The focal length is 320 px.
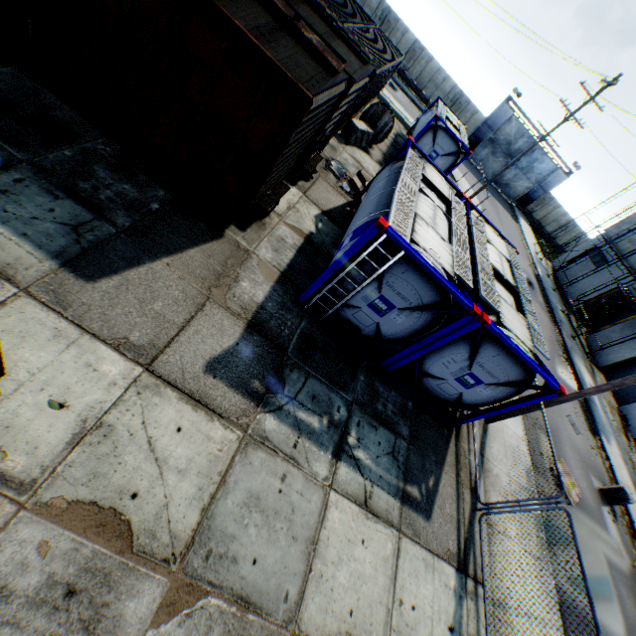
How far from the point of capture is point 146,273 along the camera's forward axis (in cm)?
601

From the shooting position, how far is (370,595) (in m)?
5.53

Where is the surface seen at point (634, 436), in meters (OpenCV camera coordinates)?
(19.25, 7.22, 19.34)

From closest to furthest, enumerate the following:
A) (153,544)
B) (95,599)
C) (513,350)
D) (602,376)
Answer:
(95,599) < (153,544) < (513,350) < (602,376)

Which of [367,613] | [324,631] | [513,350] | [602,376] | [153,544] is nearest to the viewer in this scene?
[153,544]

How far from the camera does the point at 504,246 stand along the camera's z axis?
11328 millimetres

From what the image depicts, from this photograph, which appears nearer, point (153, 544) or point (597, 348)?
point (153, 544)

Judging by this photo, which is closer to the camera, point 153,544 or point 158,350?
point 153,544

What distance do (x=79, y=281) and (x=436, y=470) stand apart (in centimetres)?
872

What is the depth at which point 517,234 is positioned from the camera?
32281mm

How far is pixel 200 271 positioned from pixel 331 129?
25.1 feet

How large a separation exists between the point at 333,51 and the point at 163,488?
8.59m

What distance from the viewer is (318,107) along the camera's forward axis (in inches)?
266

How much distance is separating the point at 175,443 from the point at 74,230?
13.6ft

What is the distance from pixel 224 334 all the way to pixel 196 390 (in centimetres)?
128

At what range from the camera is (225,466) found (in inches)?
203

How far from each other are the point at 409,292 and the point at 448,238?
2.69 meters

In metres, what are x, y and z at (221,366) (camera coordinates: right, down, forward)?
(-1.82, 0.91, 5.98)

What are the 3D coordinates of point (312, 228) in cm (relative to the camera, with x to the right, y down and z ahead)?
(-17, -287, 1015)

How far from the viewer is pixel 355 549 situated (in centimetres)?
578

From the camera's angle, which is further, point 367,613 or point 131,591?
point 367,613

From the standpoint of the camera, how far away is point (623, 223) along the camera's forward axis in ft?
97.8

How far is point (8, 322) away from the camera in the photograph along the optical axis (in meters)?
4.43
